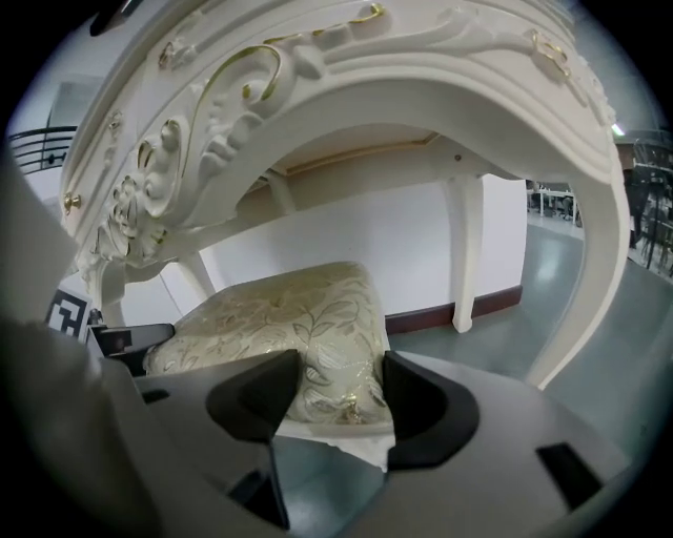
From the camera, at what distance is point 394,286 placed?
55.6 cm

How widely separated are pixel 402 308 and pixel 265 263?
0.56 meters

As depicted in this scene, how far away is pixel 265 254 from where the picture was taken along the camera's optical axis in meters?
0.54

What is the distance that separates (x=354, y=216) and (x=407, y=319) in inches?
17.78

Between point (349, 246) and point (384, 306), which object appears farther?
point (384, 306)

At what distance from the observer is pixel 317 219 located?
472mm

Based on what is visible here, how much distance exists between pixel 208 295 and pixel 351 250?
1.859 feet

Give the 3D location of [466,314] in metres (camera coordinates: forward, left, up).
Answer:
(0.469, -0.449, -0.151)

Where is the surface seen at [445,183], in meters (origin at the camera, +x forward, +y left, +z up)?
(0.355, -0.288, 0.246)

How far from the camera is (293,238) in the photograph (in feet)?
1.66

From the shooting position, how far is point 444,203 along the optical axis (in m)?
0.41

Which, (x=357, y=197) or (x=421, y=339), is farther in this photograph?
(x=421, y=339)

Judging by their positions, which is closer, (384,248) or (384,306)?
(384,248)

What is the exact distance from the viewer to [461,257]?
1.341ft

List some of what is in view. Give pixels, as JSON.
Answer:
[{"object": "stool", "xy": [283, 316]}]

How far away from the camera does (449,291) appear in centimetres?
53.5

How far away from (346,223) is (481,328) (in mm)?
675

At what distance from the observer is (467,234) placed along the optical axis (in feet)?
1.17
